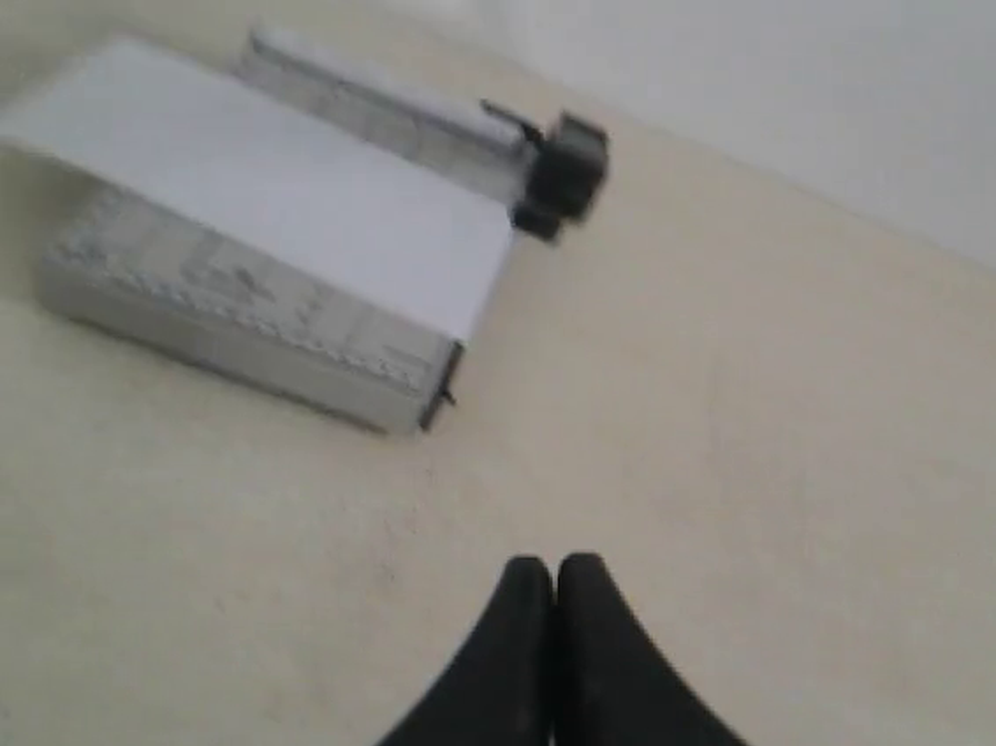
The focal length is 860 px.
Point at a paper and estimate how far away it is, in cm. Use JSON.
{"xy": [162, 127], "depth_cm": 43.3}
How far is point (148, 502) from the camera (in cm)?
35.3
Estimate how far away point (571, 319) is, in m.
0.50
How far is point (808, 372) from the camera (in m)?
0.54
